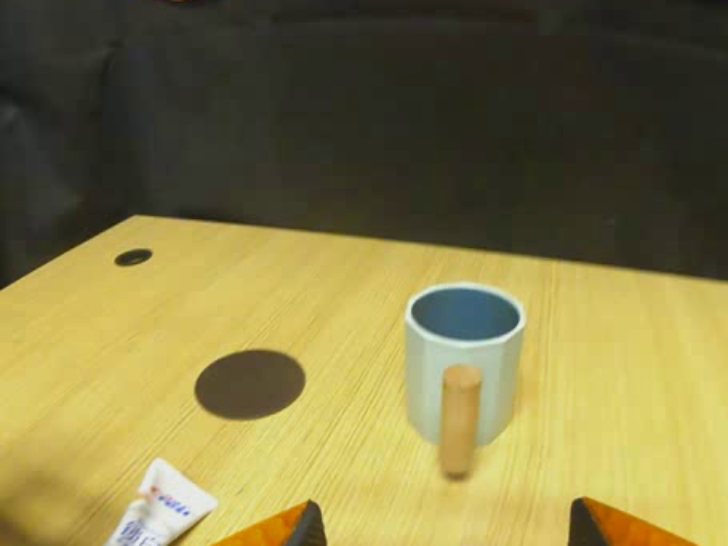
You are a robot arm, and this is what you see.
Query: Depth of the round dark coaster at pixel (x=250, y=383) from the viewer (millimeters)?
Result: 390 millimeters
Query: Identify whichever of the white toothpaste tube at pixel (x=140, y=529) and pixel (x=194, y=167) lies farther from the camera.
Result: pixel (x=194, y=167)
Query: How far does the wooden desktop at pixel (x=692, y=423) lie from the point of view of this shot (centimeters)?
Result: 30.2 centimeters
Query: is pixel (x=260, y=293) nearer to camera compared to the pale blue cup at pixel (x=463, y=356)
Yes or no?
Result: no
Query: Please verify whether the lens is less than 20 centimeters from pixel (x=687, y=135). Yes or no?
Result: no
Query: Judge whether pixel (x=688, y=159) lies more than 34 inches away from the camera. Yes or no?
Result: no
